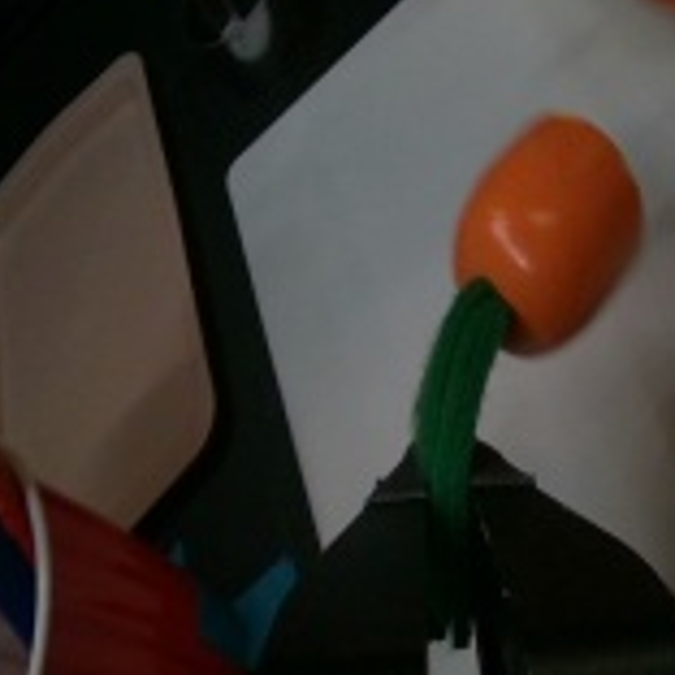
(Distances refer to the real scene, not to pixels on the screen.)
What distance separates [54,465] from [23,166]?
156 mm

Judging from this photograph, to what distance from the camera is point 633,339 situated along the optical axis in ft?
0.720

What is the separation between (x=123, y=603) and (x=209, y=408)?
9.8cm

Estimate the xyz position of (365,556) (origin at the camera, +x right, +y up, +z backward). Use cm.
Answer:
(0.4, -2.3, -9.5)

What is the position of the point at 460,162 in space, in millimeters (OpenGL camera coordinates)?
(51, 54, -277)

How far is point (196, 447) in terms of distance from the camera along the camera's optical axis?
293 millimetres

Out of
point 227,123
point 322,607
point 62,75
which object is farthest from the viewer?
point 62,75

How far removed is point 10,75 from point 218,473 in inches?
12.35

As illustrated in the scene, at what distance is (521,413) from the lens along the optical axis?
9.16 inches

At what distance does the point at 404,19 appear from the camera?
317 millimetres

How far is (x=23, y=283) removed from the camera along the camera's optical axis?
1.336 feet

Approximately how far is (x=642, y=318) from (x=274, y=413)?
0.151 m

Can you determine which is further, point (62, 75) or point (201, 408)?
point (62, 75)

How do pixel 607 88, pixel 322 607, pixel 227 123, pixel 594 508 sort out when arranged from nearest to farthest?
pixel 322 607 → pixel 594 508 → pixel 607 88 → pixel 227 123

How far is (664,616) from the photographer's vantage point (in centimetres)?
7.2

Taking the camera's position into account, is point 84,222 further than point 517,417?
Yes

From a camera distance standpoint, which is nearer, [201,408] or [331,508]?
[331,508]

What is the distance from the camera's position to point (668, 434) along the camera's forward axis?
205 millimetres

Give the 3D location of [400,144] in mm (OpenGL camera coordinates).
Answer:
(28, 63, -296)

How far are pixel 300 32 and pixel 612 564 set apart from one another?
0.993 ft

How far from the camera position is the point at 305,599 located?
8.7cm

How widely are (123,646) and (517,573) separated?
150mm

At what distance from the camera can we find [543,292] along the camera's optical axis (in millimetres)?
122
